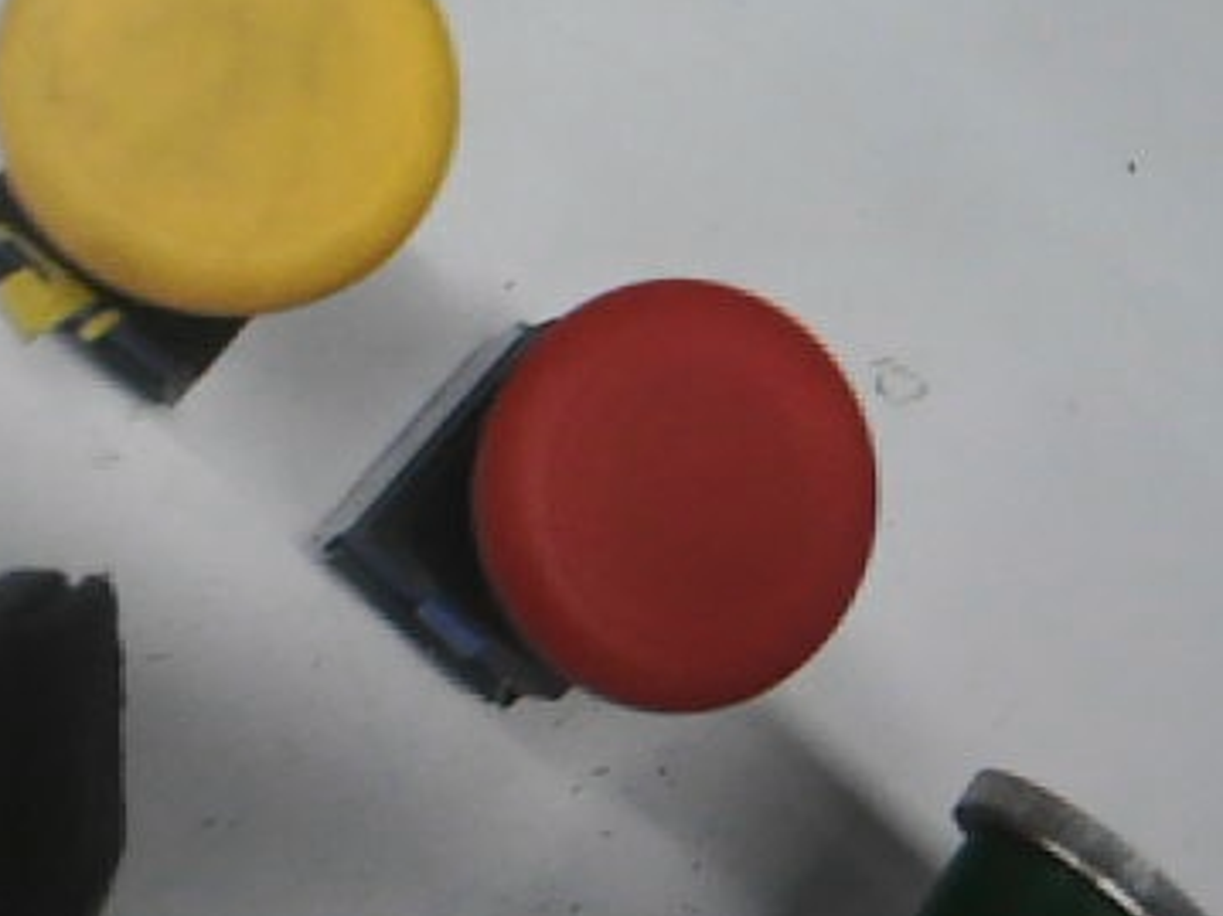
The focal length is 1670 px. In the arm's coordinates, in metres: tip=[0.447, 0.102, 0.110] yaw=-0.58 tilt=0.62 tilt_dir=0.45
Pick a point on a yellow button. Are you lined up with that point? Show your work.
Yellow button: at (226, 62)
Where the gripper would land if lowered vertically: (386, 679)
Error right in the picture ≈ -0.032 m
Error up in the picture ≈ 0.054 m
Picture right, in the arm's axes = (cos(yaw), sin(yaw)) = (cos(-0.58), sin(-0.58)) = (0.836, -0.548)
Picture up, in the arm's axes = (-sin(yaw), cos(yaw)) = (0.548, 0.836)
Move = error right × picture right + error up × picture up = -0.032 × (0.836, -0.548) + 0.054 × (0.548, 0.836) = (0.003, 0.063) m
Target = tip + move = (0.447, 0.102) + (0.003, 0.063) = (0.450, 0.165) m
Distance to move = √(0.003² + 0.063²) = 0.063 m
Lined up (within 0.02 m)? 0.063 ≥ 0.02, so no
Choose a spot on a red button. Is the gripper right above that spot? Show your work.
Red button: at (672, 485)
Where the gripper would land if lowered vertically: (386, 679)
Error right in the picture ≈ 0.009 m
Error up in the picture ≈ 0.021 m
Picture right, in the arm's axes = (cos(yaw), sin(yaw)) = (cos(-0.58), sin(-0.58)) = (0.836, -0.548)
Picture up, in the arm's axes = (-sin(yaw), cos(yaw)) = (0.548, 0.836)
Move = error right × picture right + error up × picture up = 0.009 × (0.836, -0.548) + 0.021 × (0.548, 0.836) = (0.019, 0.013) m
Target = tip + move = (0.447, 0.102) + (0.019, 0.013) = (0.466, 0.115) m
Distance to move = √(0.019² + 0.013²) = 0.023 m
Lined up (within 0.02 m)? 0.023 ≥ 0.02, so no
